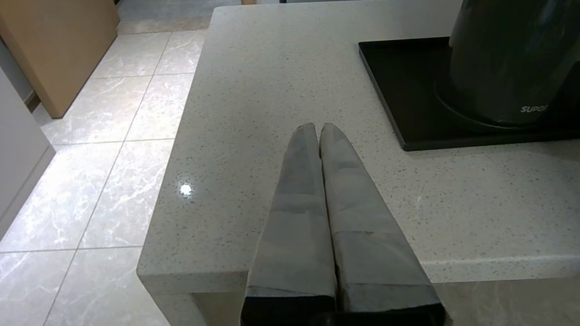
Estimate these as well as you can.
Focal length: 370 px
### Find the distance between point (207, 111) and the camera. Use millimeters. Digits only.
491

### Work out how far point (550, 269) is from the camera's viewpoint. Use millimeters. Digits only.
337

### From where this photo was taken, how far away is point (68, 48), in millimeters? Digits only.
2035

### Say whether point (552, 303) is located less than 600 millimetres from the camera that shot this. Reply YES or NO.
NO

